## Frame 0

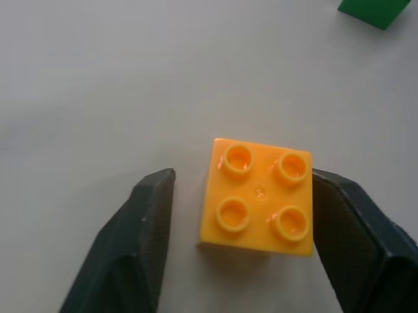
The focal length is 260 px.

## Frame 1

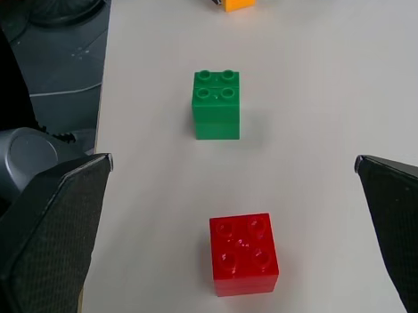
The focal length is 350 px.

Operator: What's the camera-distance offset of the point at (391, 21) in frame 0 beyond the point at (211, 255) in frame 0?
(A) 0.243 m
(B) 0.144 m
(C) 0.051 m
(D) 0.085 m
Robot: (C)
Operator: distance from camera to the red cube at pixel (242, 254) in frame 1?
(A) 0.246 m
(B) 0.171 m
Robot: (B)
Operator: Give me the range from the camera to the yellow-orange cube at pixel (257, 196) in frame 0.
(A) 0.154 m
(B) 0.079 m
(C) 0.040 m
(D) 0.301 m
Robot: (B)
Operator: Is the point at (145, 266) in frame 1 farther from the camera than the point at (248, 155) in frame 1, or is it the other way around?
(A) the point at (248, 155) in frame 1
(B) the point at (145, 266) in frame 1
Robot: (A)
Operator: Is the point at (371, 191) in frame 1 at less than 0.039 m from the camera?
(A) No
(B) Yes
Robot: (A)
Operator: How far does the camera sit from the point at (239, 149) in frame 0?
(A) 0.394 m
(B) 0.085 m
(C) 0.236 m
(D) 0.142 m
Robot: (B)
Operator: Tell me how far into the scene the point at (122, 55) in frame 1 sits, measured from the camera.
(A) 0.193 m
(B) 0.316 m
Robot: (B)
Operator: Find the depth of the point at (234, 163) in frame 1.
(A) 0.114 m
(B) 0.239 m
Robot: (B)
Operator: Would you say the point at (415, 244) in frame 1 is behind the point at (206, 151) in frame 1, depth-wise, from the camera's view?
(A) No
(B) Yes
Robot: (A)
